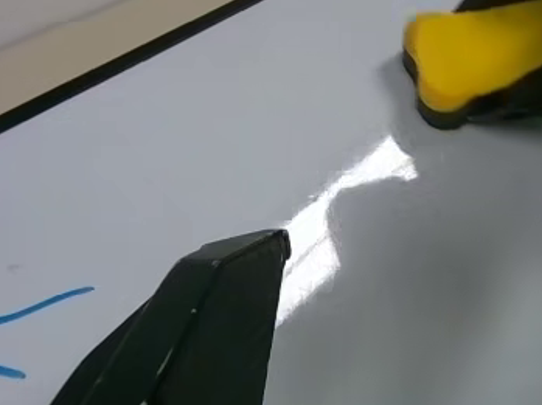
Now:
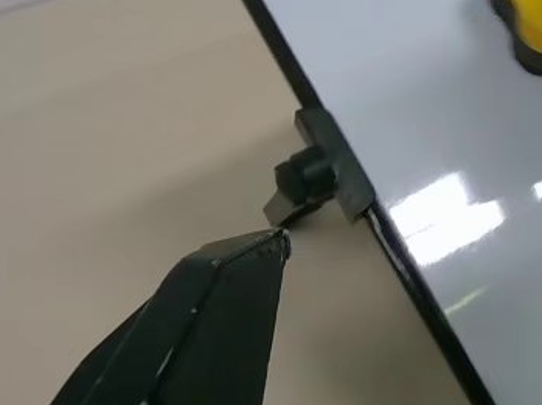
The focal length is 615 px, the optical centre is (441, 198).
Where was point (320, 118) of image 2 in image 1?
moved
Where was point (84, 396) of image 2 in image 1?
on the gripper
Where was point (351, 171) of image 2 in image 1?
moved
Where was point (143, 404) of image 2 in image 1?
on the gripper
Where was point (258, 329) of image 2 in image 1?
on the gripper
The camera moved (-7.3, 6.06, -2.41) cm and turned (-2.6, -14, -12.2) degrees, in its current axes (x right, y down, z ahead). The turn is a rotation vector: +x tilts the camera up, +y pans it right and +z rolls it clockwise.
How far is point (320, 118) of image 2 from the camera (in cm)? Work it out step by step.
In image 1: it moved, so can't triangulate
Depth by eye ≈ 16.6 cm
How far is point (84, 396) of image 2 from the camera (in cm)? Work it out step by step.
In image 1: it moves with the camera, so can't triangulate
Depth by eye ≈ 6.0 cm
